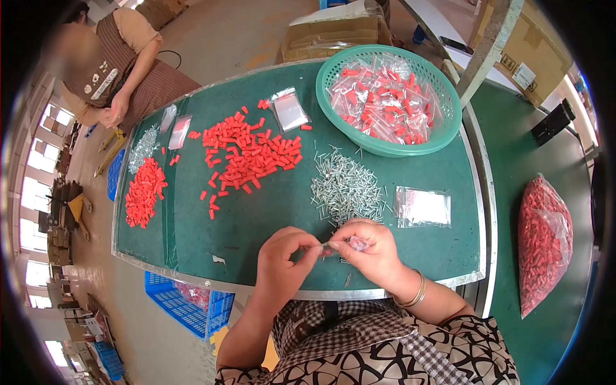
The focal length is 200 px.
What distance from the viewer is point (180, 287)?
1.128m

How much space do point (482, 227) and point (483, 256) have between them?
6.4 cm

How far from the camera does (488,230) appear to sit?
28.6cm

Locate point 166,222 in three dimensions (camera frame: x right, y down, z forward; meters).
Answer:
(-0.373, 0.058, 0.425)

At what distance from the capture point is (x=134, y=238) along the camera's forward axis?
0.444 meters

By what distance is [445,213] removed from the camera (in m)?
0.308

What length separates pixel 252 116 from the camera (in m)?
0.439

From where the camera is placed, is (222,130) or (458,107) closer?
(458,107)

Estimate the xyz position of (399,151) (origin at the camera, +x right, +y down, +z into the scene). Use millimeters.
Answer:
(140, -75, 270)

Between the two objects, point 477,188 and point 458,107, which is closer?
point 458,107

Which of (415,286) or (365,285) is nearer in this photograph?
(415,286)

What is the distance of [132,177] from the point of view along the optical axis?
0.489 m

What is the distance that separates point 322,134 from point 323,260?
249mm

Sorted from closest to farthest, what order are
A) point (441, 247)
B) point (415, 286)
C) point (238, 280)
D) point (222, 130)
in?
point (415, 286) < point (441, 247) < point (238, 280) < point (222, 130)

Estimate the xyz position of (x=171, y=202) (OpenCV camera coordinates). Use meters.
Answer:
(-0.363, 0.002, 0.434)

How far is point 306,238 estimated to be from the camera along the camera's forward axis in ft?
0.825

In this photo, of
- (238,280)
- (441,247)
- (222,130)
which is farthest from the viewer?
(222,130)

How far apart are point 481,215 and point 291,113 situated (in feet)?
1.558

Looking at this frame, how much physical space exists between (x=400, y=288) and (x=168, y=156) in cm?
64.7

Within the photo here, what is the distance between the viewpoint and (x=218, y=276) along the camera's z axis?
0.372m

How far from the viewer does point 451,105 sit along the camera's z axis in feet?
0.872

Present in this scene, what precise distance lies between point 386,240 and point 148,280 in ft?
4.607

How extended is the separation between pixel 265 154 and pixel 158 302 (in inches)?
48.13
